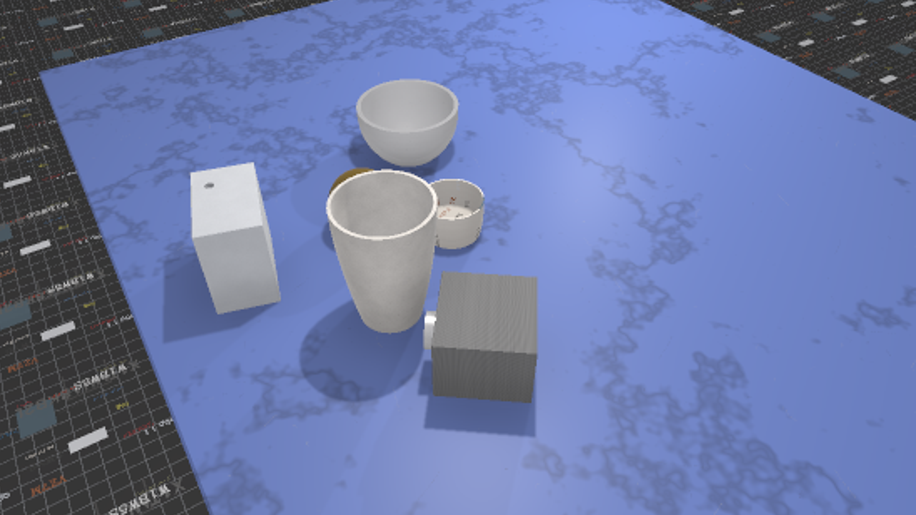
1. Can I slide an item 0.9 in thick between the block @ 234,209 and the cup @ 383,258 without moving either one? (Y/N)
Y
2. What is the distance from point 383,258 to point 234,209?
5.0 in
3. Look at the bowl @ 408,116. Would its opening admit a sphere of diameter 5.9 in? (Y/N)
N
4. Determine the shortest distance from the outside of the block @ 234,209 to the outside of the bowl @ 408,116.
4.8 in
